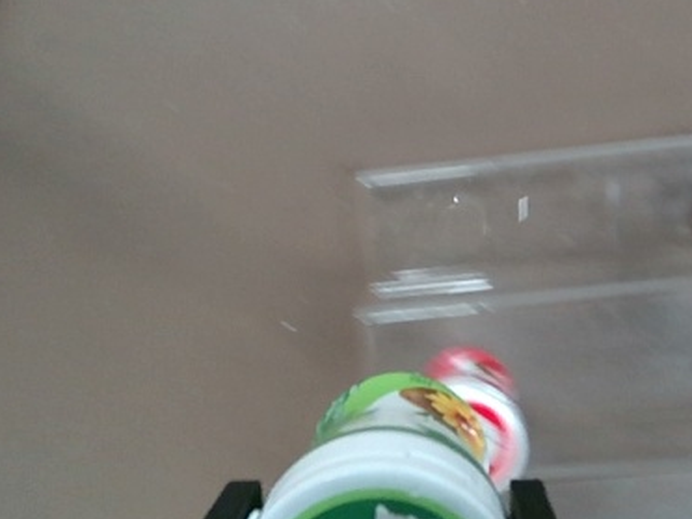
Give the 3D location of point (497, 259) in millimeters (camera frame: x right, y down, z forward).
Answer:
(105, 0, 488)

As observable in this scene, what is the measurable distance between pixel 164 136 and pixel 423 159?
0.18 meters

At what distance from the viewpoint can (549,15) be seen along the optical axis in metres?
0.46

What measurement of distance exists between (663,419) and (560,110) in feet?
0.74

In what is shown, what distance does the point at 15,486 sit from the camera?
1.896 ft

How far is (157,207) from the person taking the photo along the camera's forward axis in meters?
0.53

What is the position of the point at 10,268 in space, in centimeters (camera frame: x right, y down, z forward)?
(-24.4, 0.7, 55.6)

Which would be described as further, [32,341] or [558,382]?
[32,341]

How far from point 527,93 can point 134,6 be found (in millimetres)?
277

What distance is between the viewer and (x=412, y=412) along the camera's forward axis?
0.17m

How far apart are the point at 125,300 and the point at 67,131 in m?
0.13

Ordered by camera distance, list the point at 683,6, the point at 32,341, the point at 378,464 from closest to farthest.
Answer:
1. the point at 378,464
2. the point at 683,6
3. the point at 32,341

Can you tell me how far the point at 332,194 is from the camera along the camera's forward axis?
19.87 inches

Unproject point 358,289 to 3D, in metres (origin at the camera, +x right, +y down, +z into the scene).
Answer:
(0.010, 0.021, 0.509)

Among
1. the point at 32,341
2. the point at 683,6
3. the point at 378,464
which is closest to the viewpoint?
the point at 378,464

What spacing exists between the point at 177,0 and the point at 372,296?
24.4 centimetres

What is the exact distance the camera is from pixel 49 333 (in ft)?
1.83

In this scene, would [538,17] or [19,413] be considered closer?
[538,17]

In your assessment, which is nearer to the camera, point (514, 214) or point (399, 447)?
point (399, 447)

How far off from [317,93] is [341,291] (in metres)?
0.14

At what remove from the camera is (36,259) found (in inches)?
21.70

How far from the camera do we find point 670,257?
46.5cm

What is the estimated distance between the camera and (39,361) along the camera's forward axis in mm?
561
